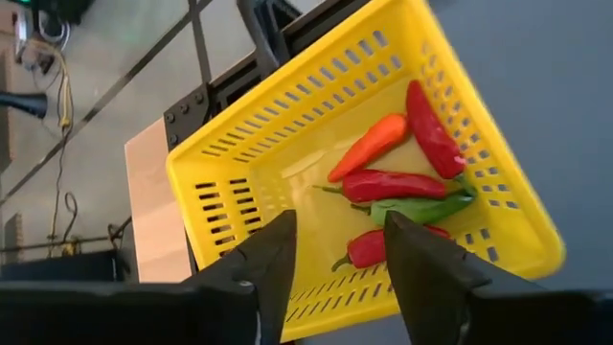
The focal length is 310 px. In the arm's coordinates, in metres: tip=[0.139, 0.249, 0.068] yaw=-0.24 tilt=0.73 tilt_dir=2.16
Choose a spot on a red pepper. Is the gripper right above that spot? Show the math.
Red pepper: at (371, 185)
Spot straight below the gripper: (402, 223)
Offset right in the image ~ -0.014 m
Offset up in the image ~ 0.021 m
Image right, in the arm's axes = (cos(yaw), sin(yaw)) = (cos(-0.24), sin(-0.24)) = (0.971, -0.238)
Image up, in the arm's axes = (-sin(yaw), cos(yaw)) = (0.238, 0.971)
Move = offset right * image right + offset up * image up = -0.014 * (0.971, -0.238) + 0.021 * (0.238, 0.971) = (-0.009, 0.024) m
Goal = tip + move = (0.139, 0.249) + (-0.009, 0.024) = (0.130, 0.273) m
Length of the move = sqrt((-0.009)**2 + 0.024**2) = 0.026 m
Lined up (within 0.02 m)? 0.026 >= 0.02, so no
